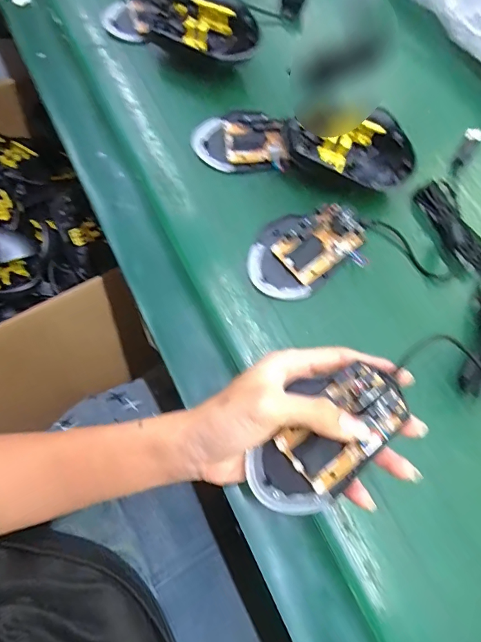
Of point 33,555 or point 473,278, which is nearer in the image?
point 33,555

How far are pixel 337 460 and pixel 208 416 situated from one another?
0.286 feet

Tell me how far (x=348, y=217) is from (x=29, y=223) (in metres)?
0.448

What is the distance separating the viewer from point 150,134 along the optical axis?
0.420 m

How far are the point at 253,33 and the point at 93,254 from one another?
316 mm

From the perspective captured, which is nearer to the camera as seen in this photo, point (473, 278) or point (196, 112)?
point (473, 278)

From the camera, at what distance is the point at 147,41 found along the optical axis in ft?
1.481

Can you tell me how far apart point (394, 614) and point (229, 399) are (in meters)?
0.191

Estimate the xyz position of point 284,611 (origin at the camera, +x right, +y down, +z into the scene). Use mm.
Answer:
(29, 194, 283)

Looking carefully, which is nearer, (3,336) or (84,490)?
(84,490)

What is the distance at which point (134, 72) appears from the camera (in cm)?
45.3

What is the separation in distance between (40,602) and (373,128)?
1.489 feet

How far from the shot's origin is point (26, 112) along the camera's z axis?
2.086 ft

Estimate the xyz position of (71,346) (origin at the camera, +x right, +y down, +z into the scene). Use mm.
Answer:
(-219, 33, 552)

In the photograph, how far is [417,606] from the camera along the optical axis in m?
0.299

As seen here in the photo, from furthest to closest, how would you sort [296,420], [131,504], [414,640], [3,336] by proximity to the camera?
1. [3,336]
2. [131,504]
3. [414,640]
4. [296,420]

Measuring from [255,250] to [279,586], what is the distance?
0.854 feet

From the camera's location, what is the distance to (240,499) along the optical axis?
311 millimetres

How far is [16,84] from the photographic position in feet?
1.935

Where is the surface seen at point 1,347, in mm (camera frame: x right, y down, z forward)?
(-285, 32, 506)

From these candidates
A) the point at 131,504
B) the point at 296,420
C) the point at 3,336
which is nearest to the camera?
the point at 296,420

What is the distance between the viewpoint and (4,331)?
0.495 metres

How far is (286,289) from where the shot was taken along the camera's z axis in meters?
0.368
